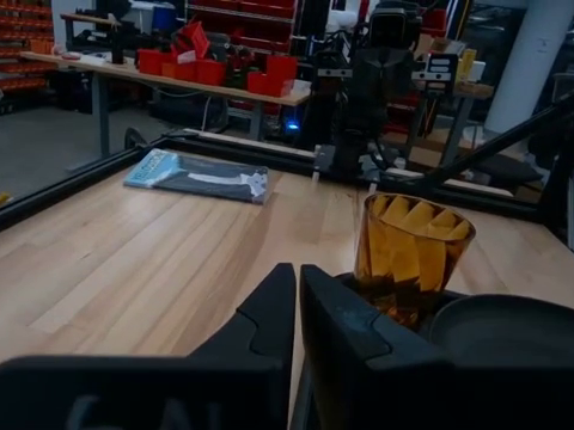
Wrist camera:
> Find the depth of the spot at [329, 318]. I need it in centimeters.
7.7 centimeters from the camera.
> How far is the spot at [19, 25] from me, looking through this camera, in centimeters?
Roughly 422.4 centimeters.
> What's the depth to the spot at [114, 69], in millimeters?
2454 millimeters or so.
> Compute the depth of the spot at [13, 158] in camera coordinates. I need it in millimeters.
Its depth is about 2989 millimeters.
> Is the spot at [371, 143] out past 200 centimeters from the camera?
no
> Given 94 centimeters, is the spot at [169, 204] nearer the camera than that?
yes
